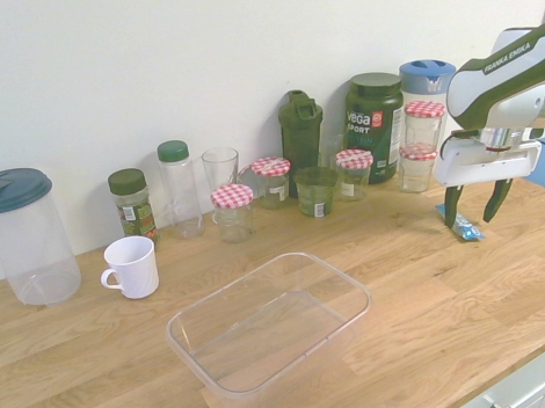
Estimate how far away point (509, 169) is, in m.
0.826
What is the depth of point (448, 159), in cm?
78.1
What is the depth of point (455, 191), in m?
0.831
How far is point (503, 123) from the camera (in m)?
0.657
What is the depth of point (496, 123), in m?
0.657
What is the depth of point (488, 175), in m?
0.821
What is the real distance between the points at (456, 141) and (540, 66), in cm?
26.6
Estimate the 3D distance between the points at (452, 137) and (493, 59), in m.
0.190
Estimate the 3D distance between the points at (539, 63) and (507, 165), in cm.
33.1
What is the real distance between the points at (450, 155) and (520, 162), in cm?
15.2
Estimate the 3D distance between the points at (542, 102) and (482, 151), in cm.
15.9
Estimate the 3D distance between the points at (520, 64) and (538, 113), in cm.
12.8
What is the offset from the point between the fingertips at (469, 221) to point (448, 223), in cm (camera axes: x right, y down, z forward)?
-4.7, 0.3, -1.3
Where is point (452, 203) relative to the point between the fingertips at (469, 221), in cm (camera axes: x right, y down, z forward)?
-5.3, -3.0, -5.1
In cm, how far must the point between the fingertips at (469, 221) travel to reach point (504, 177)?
10.5
